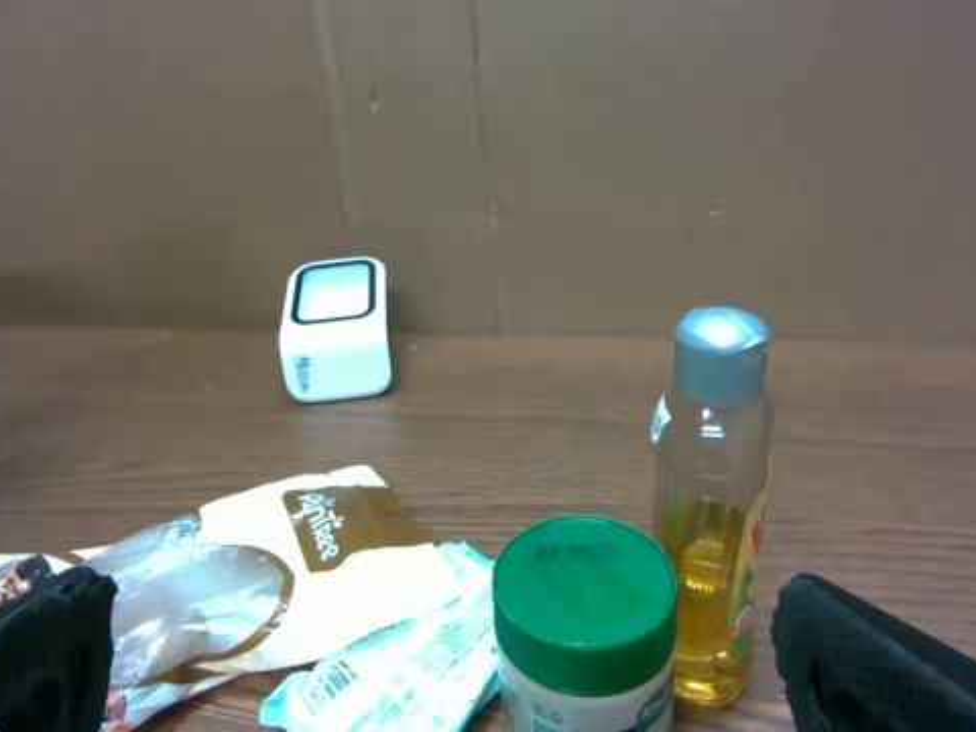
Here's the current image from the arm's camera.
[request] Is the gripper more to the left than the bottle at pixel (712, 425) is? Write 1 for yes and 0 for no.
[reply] 1
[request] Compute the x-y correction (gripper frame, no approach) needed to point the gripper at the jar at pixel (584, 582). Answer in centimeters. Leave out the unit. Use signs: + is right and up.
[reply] +4.2, -9.3
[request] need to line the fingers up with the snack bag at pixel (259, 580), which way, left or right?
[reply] left
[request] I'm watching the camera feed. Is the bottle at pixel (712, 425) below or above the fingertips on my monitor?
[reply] above
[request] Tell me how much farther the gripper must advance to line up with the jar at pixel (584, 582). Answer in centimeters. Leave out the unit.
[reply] 10.4
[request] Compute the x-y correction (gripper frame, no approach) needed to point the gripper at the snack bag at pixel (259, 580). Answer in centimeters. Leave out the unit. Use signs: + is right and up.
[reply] -9.9, -15.9
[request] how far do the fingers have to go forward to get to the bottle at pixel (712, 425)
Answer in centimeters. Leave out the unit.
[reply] 12.8
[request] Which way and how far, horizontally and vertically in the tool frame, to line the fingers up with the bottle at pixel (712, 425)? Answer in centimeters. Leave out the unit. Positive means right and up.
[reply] +8.7, -4.4
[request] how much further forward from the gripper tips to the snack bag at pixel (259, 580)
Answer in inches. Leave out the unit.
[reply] 6.9
